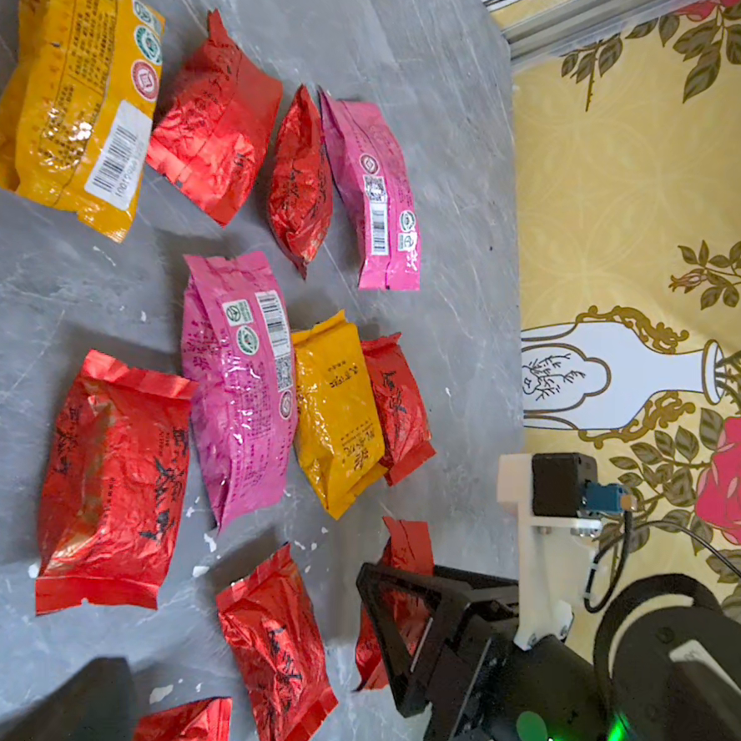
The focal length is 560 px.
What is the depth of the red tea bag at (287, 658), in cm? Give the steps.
True size ≈ 4.5 cm
Opposite edges: (241, 674), (323, 647)
Size in pixels = √((323 - 241)² + (674 - 647)²) = 86 px
Depth = focal length · true size / size in pixels = 560 · 4.5 / 86 = 29.3 cm
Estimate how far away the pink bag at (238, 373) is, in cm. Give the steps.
True size ≈ 13.0 cm
Opposite edges: (221, 258), (260, 508)
Size in pixels = √((260 - 221)² + (508 - 258)²) = 253 px
Depth = focal length · true size / size in pixels = 560 · 13.0 / 253 = 28.8 cm
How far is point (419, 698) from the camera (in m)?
0.28
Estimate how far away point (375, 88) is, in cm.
45.5
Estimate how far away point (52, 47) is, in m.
0.21
